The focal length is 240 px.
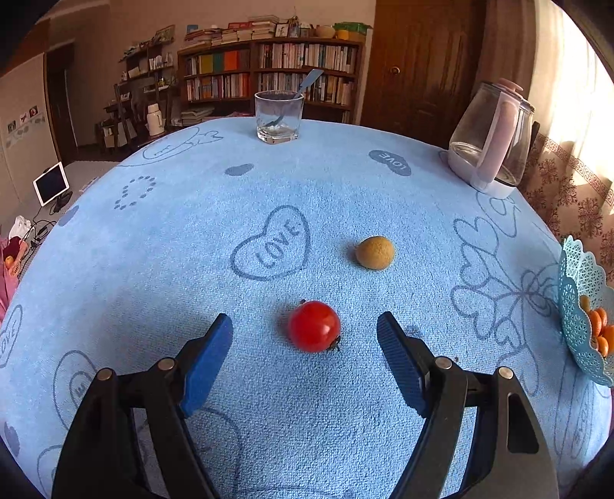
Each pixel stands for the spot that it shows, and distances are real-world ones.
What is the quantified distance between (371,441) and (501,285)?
0.185 m

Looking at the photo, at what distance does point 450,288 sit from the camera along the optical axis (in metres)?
0.165

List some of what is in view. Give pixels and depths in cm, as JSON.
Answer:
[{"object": "round brown fruit", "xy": [375, 252], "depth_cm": 16.3}, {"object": "small red tomato", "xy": [314, 326], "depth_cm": 11.8}]

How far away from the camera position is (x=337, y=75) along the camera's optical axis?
132.6 centimetres

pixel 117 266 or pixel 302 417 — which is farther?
pixel 117 266

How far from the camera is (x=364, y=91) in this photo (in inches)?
58.54

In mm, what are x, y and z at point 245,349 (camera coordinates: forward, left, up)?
(127, 34, -56)

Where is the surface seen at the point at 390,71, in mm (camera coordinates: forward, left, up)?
(1315, -653, 1386)

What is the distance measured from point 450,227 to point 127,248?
317 mm

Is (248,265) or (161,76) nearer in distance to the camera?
(248,265)

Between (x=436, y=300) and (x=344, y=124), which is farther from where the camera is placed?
(x=344, y=124)

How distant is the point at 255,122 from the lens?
396 millimetres

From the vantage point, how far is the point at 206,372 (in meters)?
0.077

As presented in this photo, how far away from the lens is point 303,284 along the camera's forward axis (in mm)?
162

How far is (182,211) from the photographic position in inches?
7.91

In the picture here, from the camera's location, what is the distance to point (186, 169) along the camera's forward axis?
0.837 ft

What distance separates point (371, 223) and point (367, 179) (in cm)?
8.5

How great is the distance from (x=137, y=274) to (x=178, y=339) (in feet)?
0.227
